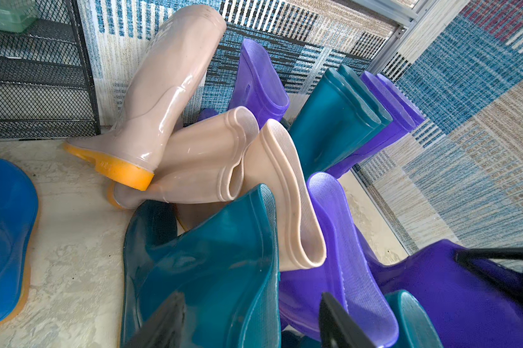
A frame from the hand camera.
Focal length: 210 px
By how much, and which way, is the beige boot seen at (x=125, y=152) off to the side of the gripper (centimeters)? left: 17.5 cm
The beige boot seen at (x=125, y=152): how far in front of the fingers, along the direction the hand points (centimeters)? 21.6 cm
